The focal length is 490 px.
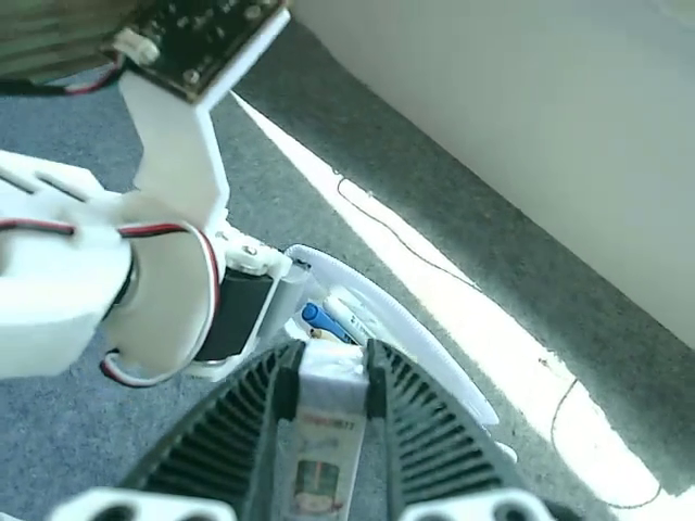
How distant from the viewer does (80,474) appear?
338 mm

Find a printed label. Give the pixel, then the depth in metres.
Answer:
(324,434), 0.116 metres

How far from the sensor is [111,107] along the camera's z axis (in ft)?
1.82

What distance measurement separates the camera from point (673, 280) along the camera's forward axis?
454 millimetres

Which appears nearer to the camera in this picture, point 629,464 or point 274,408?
point 274,408

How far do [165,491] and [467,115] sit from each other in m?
0.53

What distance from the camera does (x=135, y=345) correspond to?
146 mm

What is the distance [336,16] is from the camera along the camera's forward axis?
632 mm

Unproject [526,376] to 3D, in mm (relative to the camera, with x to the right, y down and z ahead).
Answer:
(145, 101, 430)

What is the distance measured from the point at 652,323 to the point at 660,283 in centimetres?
4.3

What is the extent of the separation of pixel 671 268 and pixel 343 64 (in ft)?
1.52

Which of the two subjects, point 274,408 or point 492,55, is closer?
point 274,408

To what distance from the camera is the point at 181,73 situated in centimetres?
12.3

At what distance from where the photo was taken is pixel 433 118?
1.920ft

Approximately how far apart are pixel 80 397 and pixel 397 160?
392 millimetres

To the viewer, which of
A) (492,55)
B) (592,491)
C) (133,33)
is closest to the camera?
(133,33)

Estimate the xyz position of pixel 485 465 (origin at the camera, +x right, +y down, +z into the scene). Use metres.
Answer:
(0.021, 0.034, 0.083)

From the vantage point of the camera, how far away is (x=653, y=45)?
1.219 ft
